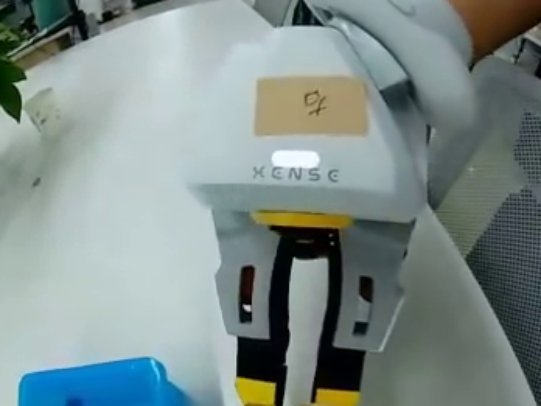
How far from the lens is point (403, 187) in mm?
70

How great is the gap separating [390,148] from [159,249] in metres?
0.266

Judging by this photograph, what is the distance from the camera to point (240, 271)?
0.474 feet

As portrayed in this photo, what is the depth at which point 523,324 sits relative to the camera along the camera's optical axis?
0.221 meters

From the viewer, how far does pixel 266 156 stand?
72 millimetres

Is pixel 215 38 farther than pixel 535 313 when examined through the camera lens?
Yes

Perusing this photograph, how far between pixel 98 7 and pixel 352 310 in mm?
6228

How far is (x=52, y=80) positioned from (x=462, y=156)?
3.669 ft

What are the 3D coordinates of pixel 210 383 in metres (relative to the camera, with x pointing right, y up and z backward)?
(-0.043, -0.125, -0.202)

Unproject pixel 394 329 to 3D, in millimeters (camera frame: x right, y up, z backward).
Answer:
(92, -91, -216)

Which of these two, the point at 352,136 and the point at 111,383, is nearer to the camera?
the point at 352,136

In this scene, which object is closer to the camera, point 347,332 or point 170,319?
point 347,332

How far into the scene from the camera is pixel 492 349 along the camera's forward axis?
0.191 m

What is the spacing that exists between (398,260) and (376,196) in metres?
0.069

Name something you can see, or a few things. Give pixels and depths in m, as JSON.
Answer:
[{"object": "tan sticker", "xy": [311, 106], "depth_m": 0.072}]

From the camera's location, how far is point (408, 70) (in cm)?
7.1

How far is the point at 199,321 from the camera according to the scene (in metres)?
0.238

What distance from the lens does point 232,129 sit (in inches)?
2.97
